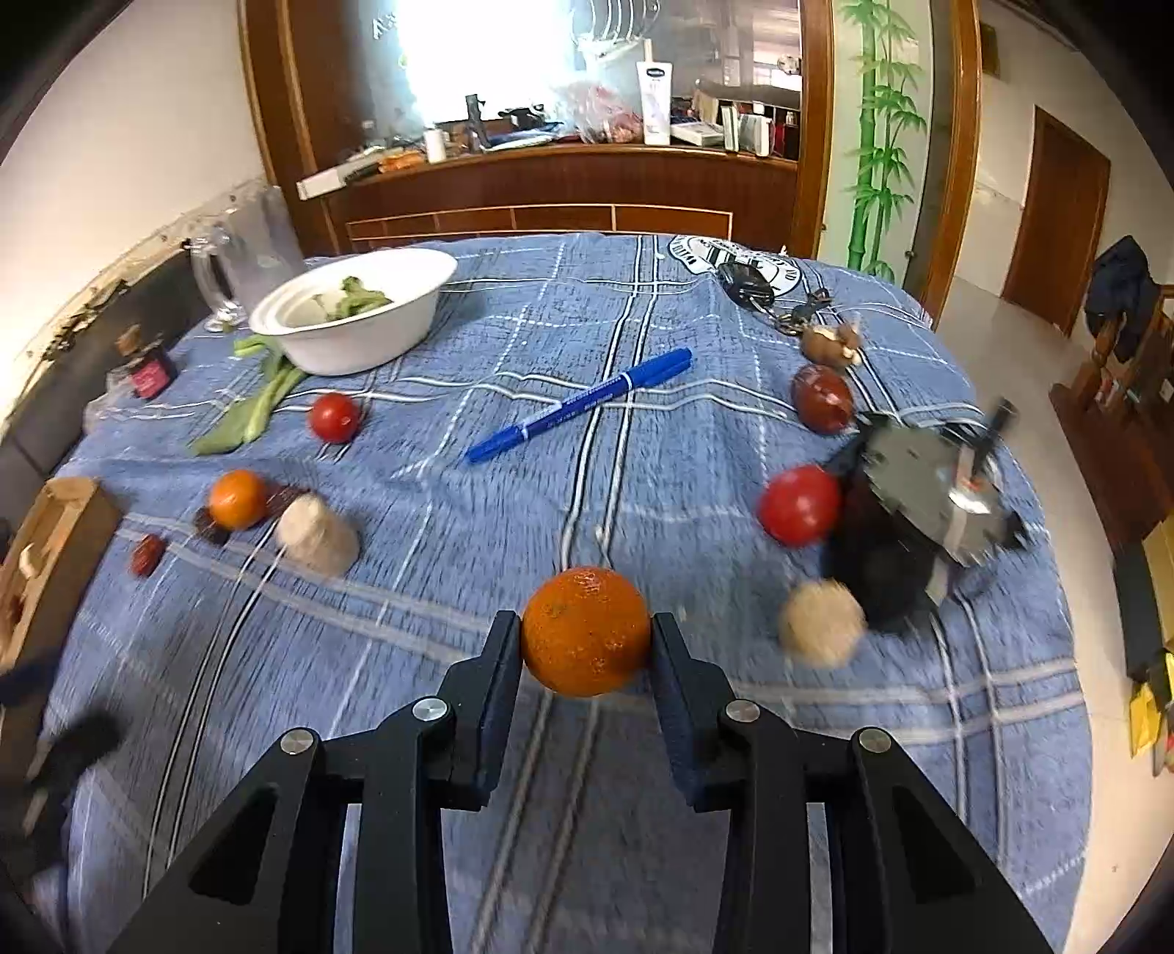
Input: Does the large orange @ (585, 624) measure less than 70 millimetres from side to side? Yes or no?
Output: Yes
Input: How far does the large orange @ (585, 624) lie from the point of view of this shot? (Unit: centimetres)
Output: ~10.7 centimetres
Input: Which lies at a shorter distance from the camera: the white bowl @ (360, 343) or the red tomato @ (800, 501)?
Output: The red tomato
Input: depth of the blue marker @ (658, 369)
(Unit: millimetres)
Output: ~237 millimetres
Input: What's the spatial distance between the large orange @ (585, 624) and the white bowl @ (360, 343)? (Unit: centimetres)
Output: ~23.3 centimetres
